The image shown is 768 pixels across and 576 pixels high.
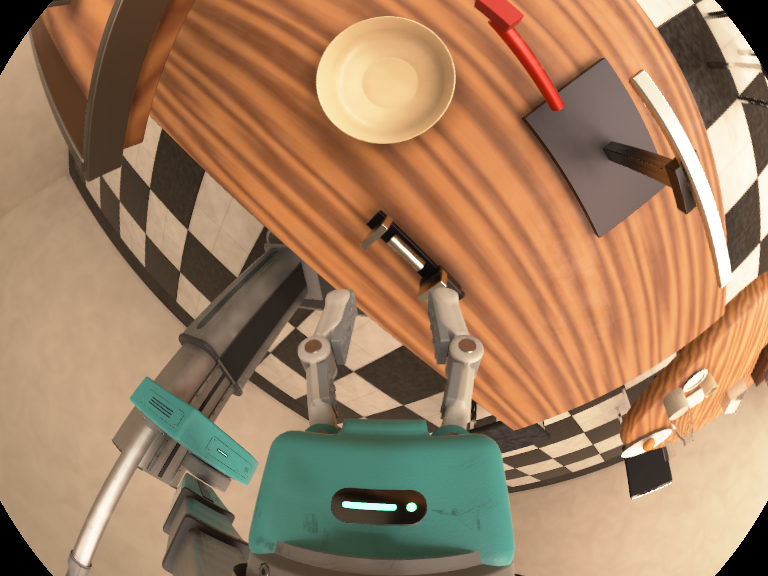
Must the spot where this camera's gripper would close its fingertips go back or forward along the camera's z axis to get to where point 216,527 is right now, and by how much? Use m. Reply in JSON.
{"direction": "forward", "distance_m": 0.042}

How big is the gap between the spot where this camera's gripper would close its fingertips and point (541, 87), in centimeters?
33.0

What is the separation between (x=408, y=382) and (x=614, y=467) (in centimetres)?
456.4

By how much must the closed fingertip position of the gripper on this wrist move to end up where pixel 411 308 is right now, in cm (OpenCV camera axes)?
(5.4, 3.1, 43.1)

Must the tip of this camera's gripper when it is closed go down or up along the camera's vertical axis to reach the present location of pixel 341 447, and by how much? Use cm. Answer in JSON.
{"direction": "down", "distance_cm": 2.4}

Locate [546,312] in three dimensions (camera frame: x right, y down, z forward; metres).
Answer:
(0.336, 0.051, 0.475)

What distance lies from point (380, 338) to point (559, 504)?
16.321ft

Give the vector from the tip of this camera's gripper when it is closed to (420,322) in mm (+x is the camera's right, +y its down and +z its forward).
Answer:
(76, 63, 448)

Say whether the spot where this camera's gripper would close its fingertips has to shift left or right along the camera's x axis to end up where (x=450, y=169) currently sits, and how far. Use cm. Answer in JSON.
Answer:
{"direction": "right", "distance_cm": 9.9}

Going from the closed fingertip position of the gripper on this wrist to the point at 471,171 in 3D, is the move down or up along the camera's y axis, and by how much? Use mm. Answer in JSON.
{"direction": "up", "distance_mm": 192}

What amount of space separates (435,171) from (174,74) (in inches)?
25.15

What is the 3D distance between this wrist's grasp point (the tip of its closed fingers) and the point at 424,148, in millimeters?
337

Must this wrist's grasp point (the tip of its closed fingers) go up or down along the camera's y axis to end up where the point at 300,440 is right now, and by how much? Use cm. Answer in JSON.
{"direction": "down", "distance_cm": 2.4}

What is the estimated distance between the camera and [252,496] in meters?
2.060

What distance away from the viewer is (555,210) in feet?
1.182

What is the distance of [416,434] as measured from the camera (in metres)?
0.057

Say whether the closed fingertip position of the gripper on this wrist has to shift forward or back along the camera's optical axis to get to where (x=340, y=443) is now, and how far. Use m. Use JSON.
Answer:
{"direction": "back", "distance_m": 0.067}

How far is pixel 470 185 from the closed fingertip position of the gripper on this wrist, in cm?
33.9

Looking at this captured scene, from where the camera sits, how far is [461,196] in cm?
39.3

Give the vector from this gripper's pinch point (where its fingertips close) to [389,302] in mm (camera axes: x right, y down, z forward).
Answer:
(8, 18, 435)
